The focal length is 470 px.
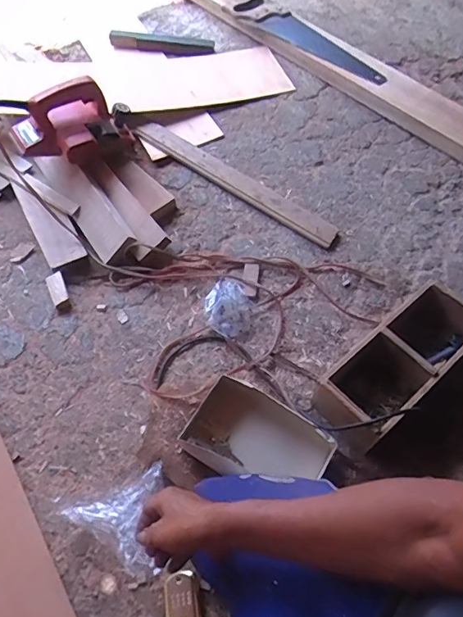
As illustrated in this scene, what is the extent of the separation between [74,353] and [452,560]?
27.61 inches

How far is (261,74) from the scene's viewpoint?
1.258 metres

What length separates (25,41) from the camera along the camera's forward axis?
133.5 cm

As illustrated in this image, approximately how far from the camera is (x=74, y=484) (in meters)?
0.761

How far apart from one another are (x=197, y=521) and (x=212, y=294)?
49.3 centimetres

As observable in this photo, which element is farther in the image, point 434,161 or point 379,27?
point 379,27

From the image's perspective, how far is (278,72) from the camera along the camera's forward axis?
4.164ft

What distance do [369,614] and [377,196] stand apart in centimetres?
85.7

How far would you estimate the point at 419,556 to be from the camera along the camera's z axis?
388 millimetres

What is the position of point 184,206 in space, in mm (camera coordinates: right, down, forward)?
(-105, -229, 1060)

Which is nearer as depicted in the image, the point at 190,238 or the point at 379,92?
the point at 190,238

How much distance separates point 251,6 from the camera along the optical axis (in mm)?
1327

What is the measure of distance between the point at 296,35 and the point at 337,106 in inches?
9.93

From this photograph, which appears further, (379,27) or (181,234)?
(379,27)

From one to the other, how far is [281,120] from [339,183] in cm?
25.1

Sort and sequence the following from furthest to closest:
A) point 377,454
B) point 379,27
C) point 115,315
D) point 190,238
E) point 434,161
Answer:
1. point 379,27
2. point 434,161
3. point 190,238
4. point 115,315
5. point 377,454

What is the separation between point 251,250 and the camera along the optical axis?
991mm

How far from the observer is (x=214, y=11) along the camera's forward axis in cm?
139.2

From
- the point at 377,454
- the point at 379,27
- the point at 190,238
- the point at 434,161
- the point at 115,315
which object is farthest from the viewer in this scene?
the point at 379,27

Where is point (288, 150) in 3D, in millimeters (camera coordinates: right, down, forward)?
(137, -382, 1146)

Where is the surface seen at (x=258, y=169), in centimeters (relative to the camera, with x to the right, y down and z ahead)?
(6.4, -32.8, 111.6)

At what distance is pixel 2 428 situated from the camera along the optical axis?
805mm

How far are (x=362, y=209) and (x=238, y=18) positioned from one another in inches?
28.04
